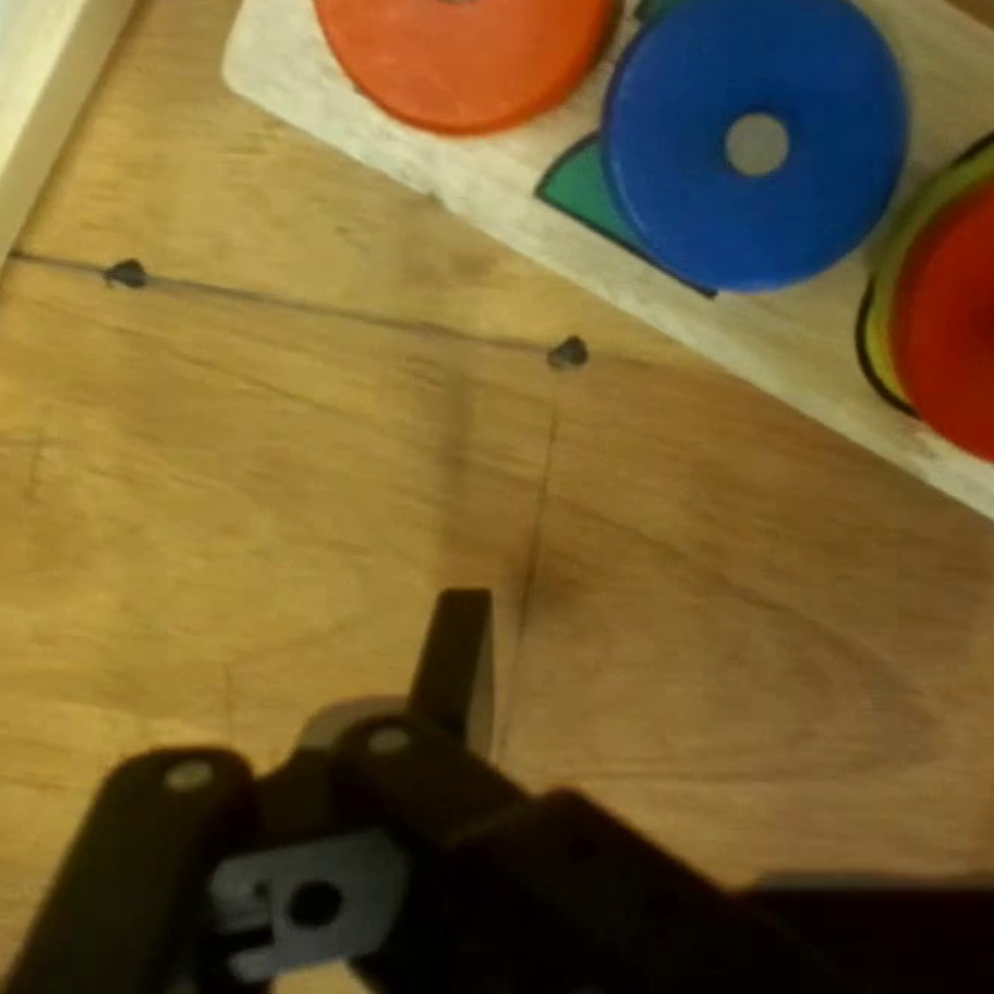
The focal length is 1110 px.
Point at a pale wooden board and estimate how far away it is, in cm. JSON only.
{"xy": [794, 349], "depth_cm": 16.0}
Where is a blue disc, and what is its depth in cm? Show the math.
Pixel: (741, 220)
Edge pixels: (630, 223), (887, 43)
Size in pixels = √((887 - 630)² + (223 - 43)²) = 314 px
True size ≈ 3.7 cm
Distance = focal length × true size / size in pixels = 1110 × 3.7 / 314 = 13.1 cm
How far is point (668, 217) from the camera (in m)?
0.142
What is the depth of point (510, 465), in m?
0.175
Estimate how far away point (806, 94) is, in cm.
13.6
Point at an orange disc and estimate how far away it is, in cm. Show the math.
Pixel: (463, 59)
Edge pixels: (323, 34), (609, 34)
Size in pixels = 609 - 323 = 286 px
True size ≈ 3.6 cm
Distance = focal length × true size / size in pixels = 1110 × 3.6 / 286 = 14.0 cm
